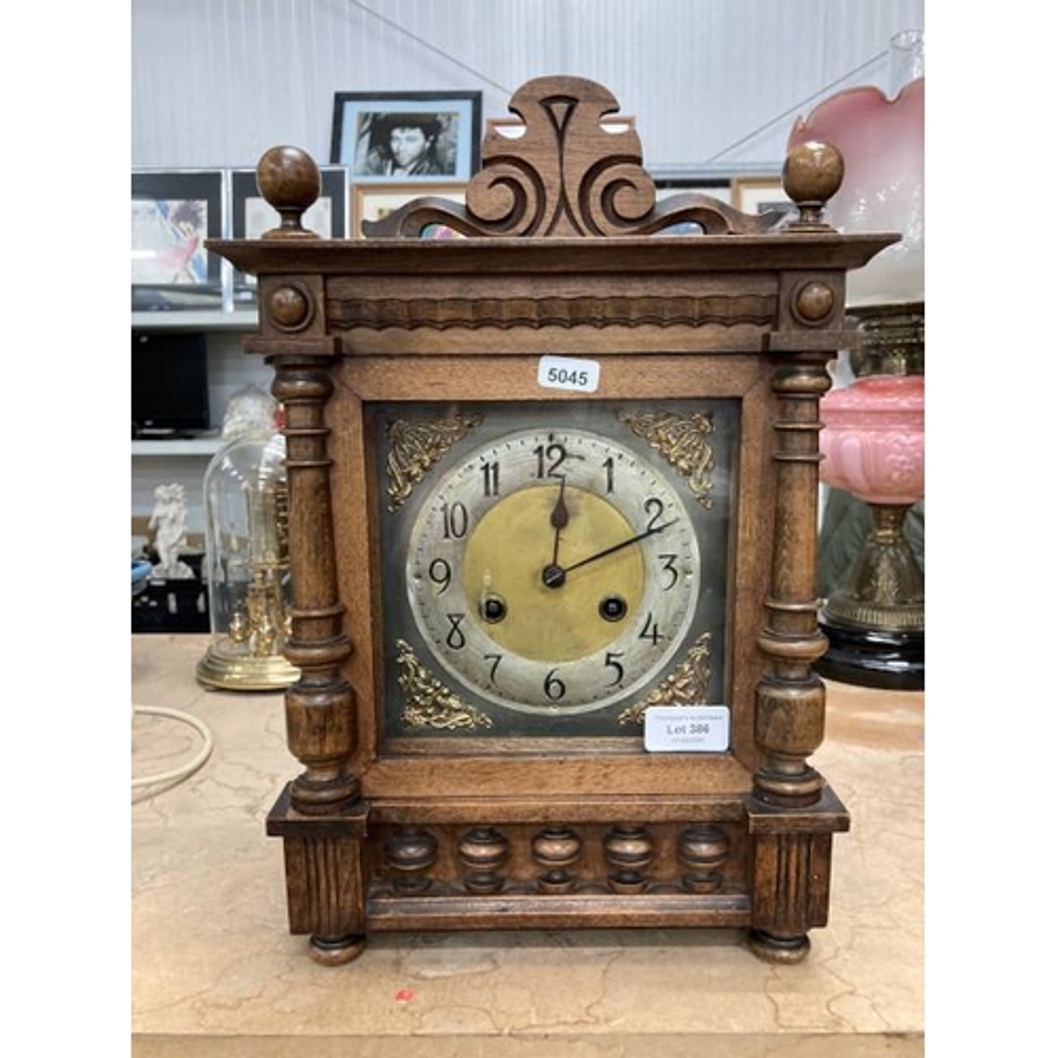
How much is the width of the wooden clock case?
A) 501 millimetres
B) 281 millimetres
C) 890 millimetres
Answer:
B
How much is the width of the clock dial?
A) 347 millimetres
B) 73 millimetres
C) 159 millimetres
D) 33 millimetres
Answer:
C
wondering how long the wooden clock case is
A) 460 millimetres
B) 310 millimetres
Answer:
A
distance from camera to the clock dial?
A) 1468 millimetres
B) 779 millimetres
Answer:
B
